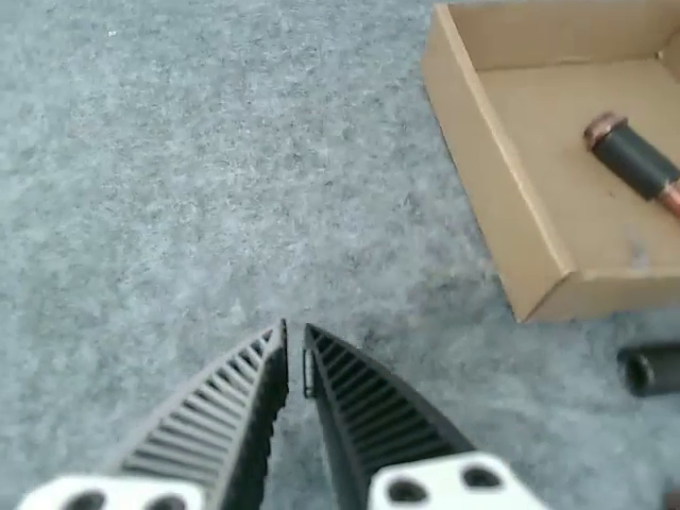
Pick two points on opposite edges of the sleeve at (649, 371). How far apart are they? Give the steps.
Real span ≈ 1.7 cm
Edges: (648, 343), (651, 395)
Span in pixels = √((651 - 648)² + (395 - 343)²) = 52 px
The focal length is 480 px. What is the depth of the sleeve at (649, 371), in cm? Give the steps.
Distance = focal length × real span / span in pixels = 480 × 1.7 / 52 = 15.7 cm
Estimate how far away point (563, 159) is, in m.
0.205
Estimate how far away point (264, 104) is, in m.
0.217
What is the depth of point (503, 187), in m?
0.166
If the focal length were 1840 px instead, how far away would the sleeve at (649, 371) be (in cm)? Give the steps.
Distance = focal length × real span / span in pixels = 1840 × 1.7 / 52 = 60.2 cm
